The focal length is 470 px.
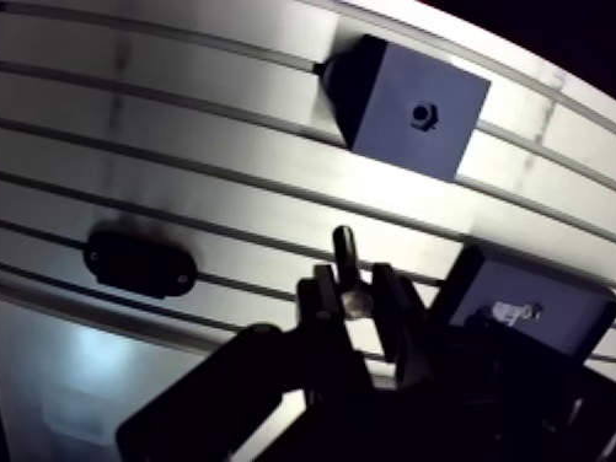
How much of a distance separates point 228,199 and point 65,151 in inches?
5.63

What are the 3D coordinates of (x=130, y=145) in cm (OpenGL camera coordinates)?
(-14.1, 6.9, -35.5)

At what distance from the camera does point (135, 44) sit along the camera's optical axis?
314 millimetres

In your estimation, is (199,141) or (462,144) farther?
(199,141)

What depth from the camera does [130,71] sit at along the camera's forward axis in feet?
1.063

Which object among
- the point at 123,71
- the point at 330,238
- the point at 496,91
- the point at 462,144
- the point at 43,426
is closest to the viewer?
the point at 462,144

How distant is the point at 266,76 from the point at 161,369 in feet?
0.990

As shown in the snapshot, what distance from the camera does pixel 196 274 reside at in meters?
0.402

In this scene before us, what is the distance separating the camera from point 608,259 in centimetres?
43.5

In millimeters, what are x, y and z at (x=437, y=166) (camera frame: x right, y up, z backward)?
(85, 42, -300)

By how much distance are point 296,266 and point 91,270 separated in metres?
0.184

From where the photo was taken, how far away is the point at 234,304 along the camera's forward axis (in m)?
0.428

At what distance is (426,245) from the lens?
1.347ft

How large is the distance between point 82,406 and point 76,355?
0.279 feet

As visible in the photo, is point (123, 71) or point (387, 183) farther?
point (387, 183)

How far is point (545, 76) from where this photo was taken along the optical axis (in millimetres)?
343

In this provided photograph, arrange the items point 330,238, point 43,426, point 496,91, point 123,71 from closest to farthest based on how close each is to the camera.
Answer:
1. point 123,71
2. point 496,91
3. point 330,238
4. point 43,426

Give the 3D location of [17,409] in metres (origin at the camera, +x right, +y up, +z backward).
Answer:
(-0.357, -0.225, -0.475)

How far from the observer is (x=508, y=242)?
416mm

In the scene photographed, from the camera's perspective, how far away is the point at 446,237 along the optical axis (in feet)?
1.349

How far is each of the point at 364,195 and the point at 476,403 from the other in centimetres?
30.2

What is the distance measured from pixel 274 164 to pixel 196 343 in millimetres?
198

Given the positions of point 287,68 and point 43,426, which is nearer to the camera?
point 287,68
